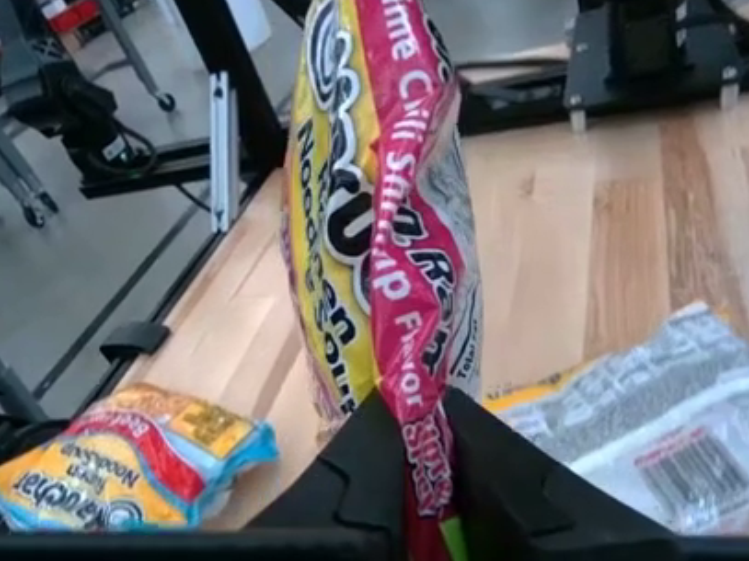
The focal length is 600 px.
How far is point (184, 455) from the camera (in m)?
0.296
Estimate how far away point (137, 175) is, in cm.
70.5
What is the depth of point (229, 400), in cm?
38.1
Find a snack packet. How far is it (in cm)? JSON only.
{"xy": [146, 460], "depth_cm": 29.6}
